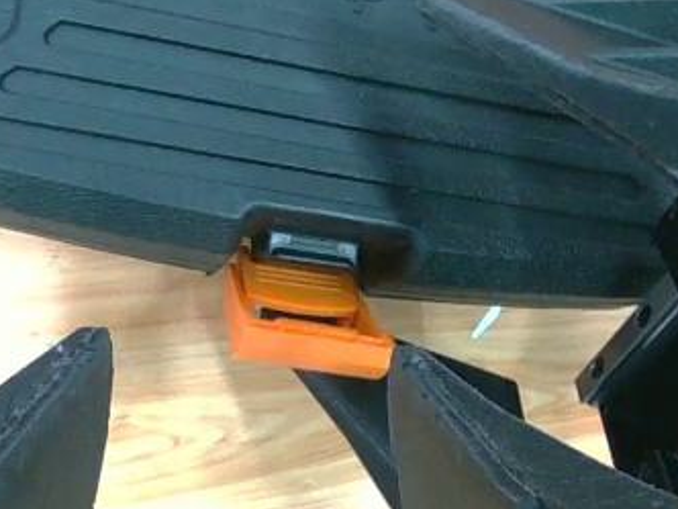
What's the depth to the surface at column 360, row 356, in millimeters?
Looks like 188mm.
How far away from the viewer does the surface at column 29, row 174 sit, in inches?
Maybe 6.6in.
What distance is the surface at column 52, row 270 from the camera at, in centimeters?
I'd say 23.3cm.
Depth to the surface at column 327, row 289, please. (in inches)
It's roughly 7.7in from the lens.
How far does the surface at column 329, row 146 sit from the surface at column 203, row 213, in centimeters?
3.5cm
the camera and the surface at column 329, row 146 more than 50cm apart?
Nope.
